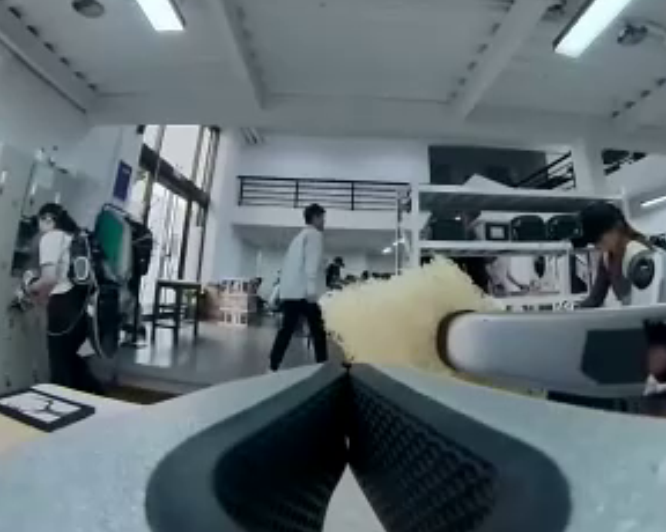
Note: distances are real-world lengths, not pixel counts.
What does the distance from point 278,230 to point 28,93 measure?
3883 mm

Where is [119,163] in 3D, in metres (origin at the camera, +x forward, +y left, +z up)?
(4.011, 2.804, 1.238)

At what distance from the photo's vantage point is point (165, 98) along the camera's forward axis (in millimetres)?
3221

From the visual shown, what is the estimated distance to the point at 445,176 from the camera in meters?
5.15

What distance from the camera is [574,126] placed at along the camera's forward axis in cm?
319.0

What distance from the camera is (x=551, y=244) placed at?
8.770 ft

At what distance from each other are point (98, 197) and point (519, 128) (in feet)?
15.47

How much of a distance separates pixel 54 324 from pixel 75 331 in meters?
0.14

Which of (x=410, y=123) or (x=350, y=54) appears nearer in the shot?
(x=350, y=54)

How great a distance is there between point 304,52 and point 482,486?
3.07 m

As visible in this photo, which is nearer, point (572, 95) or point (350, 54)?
point (350, 54)

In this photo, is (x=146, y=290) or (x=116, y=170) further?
(x=146, y=290)

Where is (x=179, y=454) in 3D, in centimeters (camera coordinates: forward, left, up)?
(7.6, 3.5, -4.5)

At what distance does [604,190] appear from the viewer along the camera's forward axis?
3.18m

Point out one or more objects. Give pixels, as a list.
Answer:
- scrubber (391, 313)

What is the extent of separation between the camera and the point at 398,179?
5487 millimetres

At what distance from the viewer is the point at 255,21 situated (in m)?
2.16

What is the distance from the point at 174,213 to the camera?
5263 millimetres
